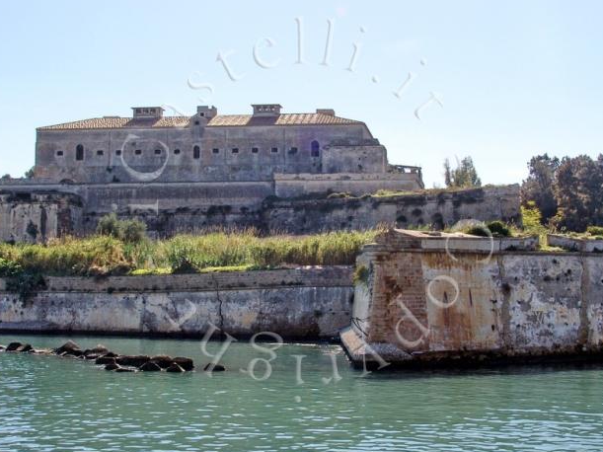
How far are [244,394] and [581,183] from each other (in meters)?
34.7

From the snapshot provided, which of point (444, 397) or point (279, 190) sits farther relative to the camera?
point (279, 190)

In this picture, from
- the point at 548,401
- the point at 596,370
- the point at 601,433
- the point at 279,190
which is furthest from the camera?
the point at 279,190

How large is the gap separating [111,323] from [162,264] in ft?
9.17

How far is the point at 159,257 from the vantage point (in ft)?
104

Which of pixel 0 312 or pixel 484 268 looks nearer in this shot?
pixel 484 268

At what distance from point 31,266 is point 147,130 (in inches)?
798

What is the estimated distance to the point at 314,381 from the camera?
17657 mm

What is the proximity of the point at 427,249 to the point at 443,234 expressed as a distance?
1.29 meters

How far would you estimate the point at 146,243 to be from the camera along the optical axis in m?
35.2

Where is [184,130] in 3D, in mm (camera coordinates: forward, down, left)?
(51530, -5625, 6936)

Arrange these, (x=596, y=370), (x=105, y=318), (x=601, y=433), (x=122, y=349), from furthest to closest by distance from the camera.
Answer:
(x=105, y=318)
(x=122, y=349)
(x=596, y=370)
(x=601, y=433)

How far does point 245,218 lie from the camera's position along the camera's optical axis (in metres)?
46.1

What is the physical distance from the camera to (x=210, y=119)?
2075 inches

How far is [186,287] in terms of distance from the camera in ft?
96.5

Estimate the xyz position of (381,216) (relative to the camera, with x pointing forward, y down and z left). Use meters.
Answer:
(41.34, -0.44, -3.78)

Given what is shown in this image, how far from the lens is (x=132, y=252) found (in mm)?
32434

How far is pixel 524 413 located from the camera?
14270mm

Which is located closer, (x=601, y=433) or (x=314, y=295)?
(x=601, y=433)

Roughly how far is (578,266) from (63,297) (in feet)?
59.7

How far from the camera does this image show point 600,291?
21.9m

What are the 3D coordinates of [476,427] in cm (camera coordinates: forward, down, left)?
(1311, 301, -261)

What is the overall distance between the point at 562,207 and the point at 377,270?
26975 millimetres
